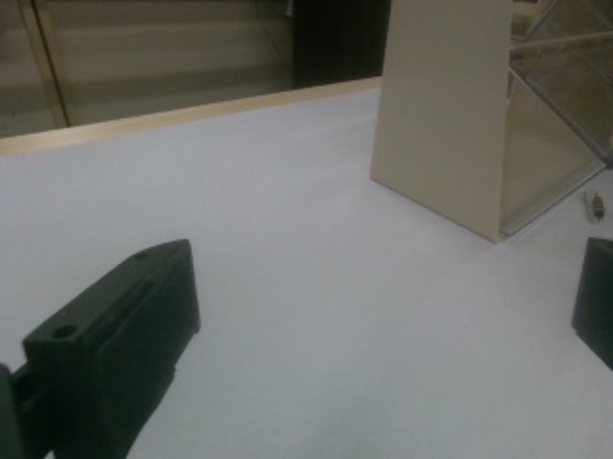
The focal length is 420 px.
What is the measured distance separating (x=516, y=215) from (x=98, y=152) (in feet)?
1.197

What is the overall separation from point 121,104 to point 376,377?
5.096 feet

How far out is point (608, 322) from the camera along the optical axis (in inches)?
3.09

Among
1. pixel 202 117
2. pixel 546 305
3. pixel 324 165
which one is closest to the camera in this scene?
pixel 546 305

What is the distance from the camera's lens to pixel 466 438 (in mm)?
170

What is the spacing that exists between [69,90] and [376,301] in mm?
1462

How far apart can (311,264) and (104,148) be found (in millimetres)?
250

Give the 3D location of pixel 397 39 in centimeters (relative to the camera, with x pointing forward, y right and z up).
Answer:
(29.9, 6.7, 14.0)

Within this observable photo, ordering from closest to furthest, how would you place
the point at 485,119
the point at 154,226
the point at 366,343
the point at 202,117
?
the point at 366,343 < the point at 485,119 < the point at 154,226 < the point at 202,117

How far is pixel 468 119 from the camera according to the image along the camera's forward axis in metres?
0.276

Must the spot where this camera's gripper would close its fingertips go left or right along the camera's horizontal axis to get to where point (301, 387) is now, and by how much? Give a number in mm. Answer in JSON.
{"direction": "left", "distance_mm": 22}

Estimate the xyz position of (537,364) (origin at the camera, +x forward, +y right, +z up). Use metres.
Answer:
(0.202, 0.119, -0.069)

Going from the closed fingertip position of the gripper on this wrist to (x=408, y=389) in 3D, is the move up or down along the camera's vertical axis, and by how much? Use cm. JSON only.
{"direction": "down", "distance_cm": 6.7}

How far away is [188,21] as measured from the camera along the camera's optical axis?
5.004 feet

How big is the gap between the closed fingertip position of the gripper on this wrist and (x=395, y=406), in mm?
102

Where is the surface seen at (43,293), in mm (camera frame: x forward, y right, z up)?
(237, -141, -35)

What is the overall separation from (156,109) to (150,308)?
1674mm

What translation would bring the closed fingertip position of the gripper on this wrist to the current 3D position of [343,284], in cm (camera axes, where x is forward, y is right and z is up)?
(13.9, 0.3, -2.5)

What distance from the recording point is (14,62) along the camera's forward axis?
4.114 feet

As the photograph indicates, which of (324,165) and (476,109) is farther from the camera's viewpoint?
(324,165)

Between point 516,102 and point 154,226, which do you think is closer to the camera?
point 516,102

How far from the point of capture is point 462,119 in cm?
28.0

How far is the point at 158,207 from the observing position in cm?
31.8

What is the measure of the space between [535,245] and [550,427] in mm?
152

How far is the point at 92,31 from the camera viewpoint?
53.03 inches

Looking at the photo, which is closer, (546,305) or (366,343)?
(366,343)

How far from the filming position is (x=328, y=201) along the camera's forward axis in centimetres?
33.3
